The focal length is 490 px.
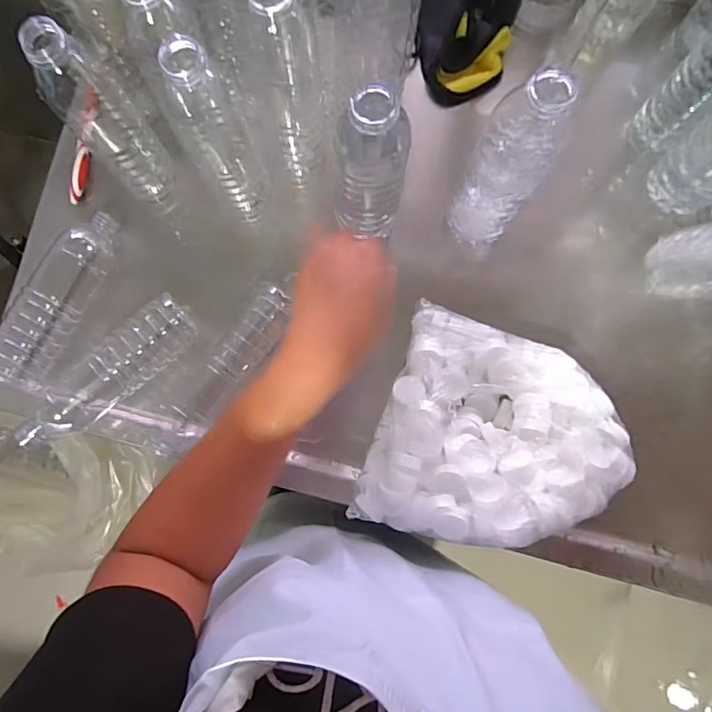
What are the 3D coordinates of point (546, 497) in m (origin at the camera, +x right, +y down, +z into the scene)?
(0.154, 0.120, 0.418)

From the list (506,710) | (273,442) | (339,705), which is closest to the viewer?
(339,705)

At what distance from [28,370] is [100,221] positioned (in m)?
0.18

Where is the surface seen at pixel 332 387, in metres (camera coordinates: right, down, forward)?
(-0.019, 0.023, 0.338)

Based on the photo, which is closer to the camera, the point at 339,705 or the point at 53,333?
the point at 339,705

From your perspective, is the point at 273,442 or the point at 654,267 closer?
the point at 273,442

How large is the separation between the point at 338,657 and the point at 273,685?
0.04m

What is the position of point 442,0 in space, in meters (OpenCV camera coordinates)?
(0.083, -0.365, 0.548)

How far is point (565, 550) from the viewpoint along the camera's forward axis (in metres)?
0.48

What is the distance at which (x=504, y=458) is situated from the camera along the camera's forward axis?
44.5cm

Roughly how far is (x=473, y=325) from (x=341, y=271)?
7.53 inches

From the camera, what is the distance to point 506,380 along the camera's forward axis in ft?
1.56

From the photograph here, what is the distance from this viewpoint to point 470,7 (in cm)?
55.9

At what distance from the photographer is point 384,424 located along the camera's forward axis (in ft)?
1.57

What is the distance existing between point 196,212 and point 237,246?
0.198 feet

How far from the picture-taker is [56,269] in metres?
0.50

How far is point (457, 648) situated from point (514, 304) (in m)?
0.39

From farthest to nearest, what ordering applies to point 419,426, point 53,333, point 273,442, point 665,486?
1. point 665,486
2. point 53,333
3. point 419,426
4. point 273,442

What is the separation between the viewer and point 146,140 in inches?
19.78

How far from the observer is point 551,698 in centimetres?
26.2

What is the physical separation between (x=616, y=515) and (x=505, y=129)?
43.4 centimetres

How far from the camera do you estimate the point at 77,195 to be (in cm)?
52.6
